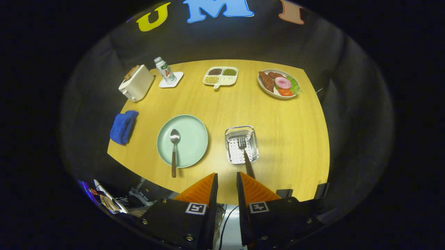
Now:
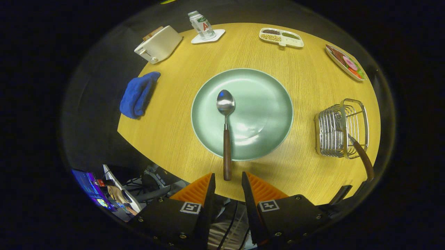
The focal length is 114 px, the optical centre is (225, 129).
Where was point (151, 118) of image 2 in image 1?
[133, 145]
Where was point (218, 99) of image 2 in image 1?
[171, 135]
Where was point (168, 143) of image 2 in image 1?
[145, 161]
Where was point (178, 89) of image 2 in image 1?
[150, 126]
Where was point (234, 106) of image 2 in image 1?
[179, 138]
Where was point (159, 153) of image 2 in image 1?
[140, 168]
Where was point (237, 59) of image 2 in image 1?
[185, 104]
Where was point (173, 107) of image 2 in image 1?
[147, 138]
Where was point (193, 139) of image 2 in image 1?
[159, 158]
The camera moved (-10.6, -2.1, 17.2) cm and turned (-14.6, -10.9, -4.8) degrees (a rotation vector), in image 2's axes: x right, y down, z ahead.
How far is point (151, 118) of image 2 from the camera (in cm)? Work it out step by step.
In image 1: (133, 145)
Lens distortion: too large to triangulate
Estimated depth ≈ 31.4 cm
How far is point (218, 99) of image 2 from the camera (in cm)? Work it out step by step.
In image 1: (171, 135)
Lens distortion: too large to triangulate
Estimated depth ≈ 23.9 cm
